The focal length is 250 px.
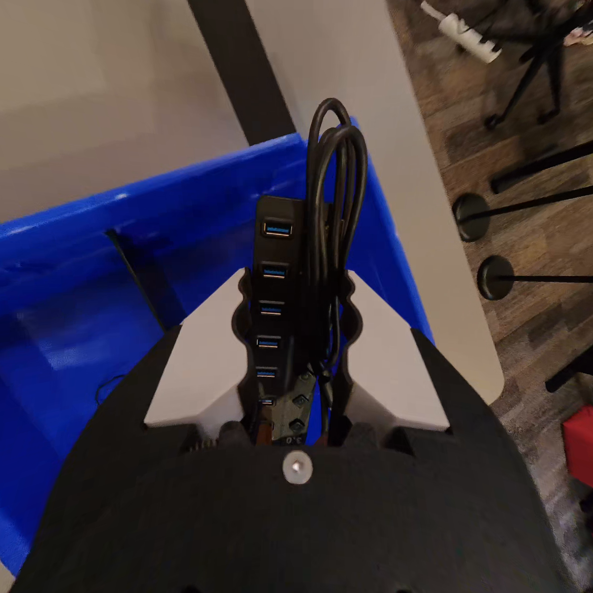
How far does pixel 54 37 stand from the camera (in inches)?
7.06

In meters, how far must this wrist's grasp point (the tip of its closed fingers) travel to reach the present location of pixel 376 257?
0.062

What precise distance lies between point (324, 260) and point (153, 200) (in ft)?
0.284

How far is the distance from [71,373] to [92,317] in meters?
0.046

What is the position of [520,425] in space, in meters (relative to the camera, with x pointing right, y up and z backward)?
(1.367, -0.788, -1.516)

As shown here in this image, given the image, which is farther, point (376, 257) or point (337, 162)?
point (376, 257)

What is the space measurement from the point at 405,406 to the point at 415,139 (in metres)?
0.298

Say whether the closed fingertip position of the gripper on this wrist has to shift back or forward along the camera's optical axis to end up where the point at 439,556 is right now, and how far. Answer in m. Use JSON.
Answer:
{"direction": "back", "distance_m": 0.113}

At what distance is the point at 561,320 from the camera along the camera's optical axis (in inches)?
61.02

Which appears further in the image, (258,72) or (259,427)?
(258,72)

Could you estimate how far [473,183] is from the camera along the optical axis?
128.4cm

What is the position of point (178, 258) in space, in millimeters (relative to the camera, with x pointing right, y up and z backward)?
(-99, 32, -209)

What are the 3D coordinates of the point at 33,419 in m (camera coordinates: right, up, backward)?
(-0.200, -0.093, -0.189)

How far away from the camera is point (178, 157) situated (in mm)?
207

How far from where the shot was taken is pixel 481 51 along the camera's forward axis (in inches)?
38.19

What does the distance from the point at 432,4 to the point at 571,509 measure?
3152mm

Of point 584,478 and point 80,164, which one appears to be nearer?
point 80,164

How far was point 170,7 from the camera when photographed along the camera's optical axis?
19.8 cm

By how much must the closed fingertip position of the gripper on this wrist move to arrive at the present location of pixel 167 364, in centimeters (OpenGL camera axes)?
(-4.0, -3.5, 7.7)

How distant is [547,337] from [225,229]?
6.845 feet

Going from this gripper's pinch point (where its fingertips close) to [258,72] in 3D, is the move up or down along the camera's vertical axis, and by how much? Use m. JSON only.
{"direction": "up", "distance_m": 0.183}

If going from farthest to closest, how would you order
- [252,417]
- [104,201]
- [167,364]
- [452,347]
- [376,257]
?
1. [452,347]
2. [376,257]
3. [252,417]
4. [104,201]
5. [167,364]

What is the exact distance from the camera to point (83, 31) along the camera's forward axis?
0.184 metres

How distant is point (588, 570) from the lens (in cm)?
183.2

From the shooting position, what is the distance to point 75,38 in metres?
0.183

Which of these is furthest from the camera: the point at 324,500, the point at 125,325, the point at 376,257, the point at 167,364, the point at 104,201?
the point at 125,325

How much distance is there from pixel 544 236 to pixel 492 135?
674 mm
